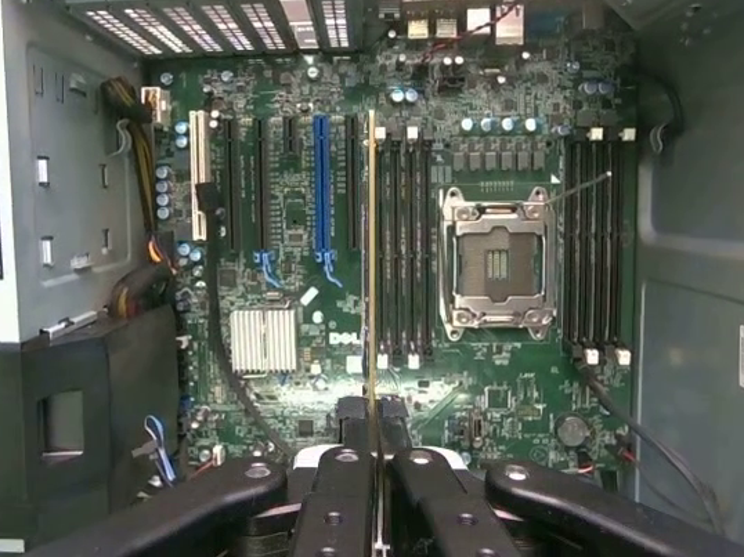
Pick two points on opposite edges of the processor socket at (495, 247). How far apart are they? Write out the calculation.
Real size ≈ 8.4 cm
Edge pixels: (495, 203), (497, 328)
Size in pixels = √((497 − 495)² + (328 − 203)²) = 125 px
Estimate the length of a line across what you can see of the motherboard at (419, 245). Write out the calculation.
Real size ≈ 30.4 cm
Edge pixels: (177, 250), (632, 242)
Size in pixels = √((632 − 177)² + (250 − 242)²) = 455 px
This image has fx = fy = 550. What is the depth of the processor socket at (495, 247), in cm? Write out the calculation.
Distance from the camera = focal length × real size ÷ size in pixels = 550 × 8.4 ÷ 125 = 37.0 cm
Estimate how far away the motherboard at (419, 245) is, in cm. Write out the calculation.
Distance from the camera = focal length × real size ÷ size in pixels = 550 × 30.4 ÷ 455 = 36.7 cm
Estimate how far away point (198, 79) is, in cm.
36.9
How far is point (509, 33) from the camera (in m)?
0.328
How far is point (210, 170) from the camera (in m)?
0.371
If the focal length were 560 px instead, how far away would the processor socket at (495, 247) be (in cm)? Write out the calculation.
Distance from the camera = focal length × real size ÷ size in pixels = 560 × 8.4 ÷ 125 = 37.6 cm
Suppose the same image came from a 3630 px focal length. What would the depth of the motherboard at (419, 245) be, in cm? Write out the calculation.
Distance from the camera = focal length × real size ÷ size in pixels = 3630 × 30.4 ÷ 455 = 242.5 cm
